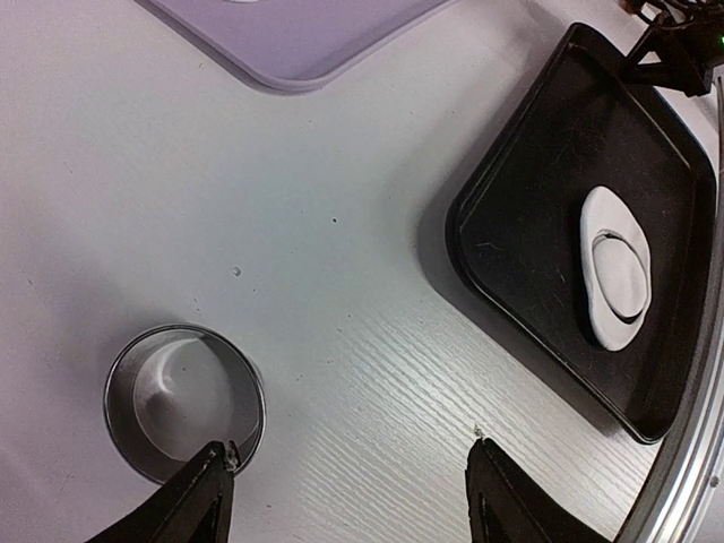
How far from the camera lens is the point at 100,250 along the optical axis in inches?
7.07

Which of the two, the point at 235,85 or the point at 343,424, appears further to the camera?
the point at 235,85

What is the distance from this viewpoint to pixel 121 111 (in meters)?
0.200

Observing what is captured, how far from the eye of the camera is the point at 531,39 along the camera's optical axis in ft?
0.973

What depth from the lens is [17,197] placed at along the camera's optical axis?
174 mm

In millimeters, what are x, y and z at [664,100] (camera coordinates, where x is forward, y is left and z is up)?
(296, -342, 180)

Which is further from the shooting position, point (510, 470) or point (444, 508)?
point (444, 508)

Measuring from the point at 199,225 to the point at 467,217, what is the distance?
0.513ft

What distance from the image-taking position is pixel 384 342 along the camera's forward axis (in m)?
0.200

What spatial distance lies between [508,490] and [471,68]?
0.289 meters

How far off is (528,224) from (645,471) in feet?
0.743

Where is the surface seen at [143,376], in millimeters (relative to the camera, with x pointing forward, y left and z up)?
(170, 105, -56)

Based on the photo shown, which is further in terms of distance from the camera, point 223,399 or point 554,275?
point 554,275

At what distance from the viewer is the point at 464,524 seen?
183mm

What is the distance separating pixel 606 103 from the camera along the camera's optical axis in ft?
0.984

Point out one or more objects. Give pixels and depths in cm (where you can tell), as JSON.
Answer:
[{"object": "white table", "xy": [373, 225], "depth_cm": 21.5}, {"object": "small round steel ring", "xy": [184, 394]}]

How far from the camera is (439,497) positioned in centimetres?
18.5

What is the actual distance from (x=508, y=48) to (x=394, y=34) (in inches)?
4.42
